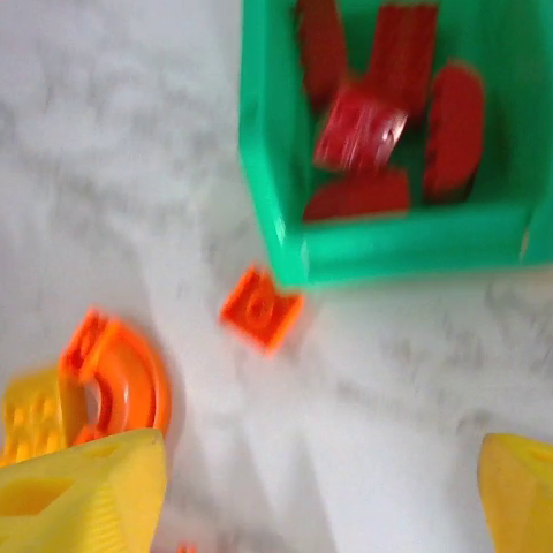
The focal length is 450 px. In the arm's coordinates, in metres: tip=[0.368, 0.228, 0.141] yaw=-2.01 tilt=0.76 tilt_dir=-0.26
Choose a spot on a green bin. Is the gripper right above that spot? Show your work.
Green bin: pixel (401, 127)
Spot straight below the gripper: (370, 438)
Gap right in the image ≈ 0.021 m
Gap up in the image ≈ 0.126 m
Image right, in the arm's axes = (cos(yaw), sin(yaw)) = (cos(-2.01), sin(-2.01)) = (-0.425, -0.905)
Image up, in the arm's axes = (-sin(yaw), cos(yaw)) = (0.905, -0.425)
Move = gap right × image right + gap up × image up = 0.021 × (-0.425, -0.905) + 0.126 × (0.905, -0.425) = (0.105, -0.073) m
New position = tip + move = (0.368, 0.228) + (0.105, -0.073) = (0.473, 0.155) m
Distance to move = √(0.105² + (-0.073)²) = 0.128 m
Lined up (within 0.02 m)? 0.128 ≥ 0.02, so no
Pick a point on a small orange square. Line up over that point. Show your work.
Small orange square: pixel (263, 307)
Spot straight below the gripper: (370, 438)
Gap right in the image ≈ -0.048 m
Gap up in the image ≈ 0.059 m
Image right, in the arm's axes = (cos(yaw), sin(yaw)) = (cos(-2.01), sin(-2.01)) = (-0.425, -0.905)
Image up, in the arm's axes = (-sin(yaw), cos(yaw)) = (0.905, -0.425)
Move = gap right × image right + gap up × image up = -0.048 × (-0.425, -0.905) + 0.059 × (0.905, -0.425) = (0.074, 0.018) m
New position = tip + move = (0.368, 0.228) + (0.074, 0.018) = (0.442, 0.246) m
Distance to move = √(0.074² + 0.018²) = 0.076 m
Lined up already (within 0.02 m)? 0.076 ≥ 0.02, so no
